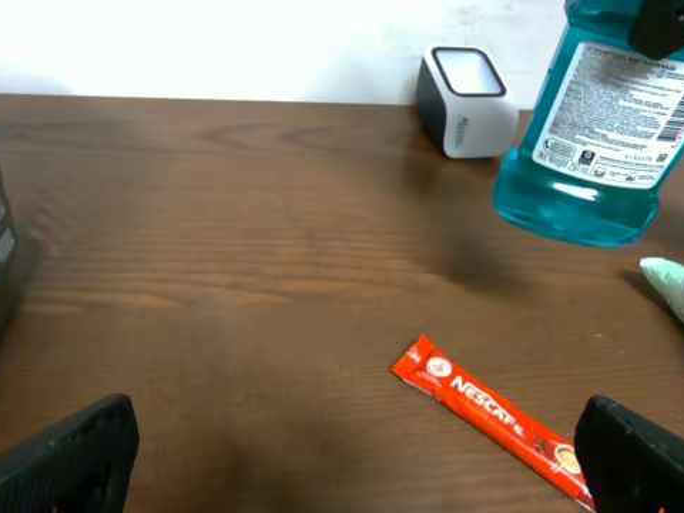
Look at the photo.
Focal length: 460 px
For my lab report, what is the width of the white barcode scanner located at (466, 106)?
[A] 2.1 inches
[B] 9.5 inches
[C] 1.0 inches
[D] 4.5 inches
D
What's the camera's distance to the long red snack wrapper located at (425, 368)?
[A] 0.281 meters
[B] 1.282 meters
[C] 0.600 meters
A
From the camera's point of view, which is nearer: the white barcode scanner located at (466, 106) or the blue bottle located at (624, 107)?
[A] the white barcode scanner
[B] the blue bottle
B
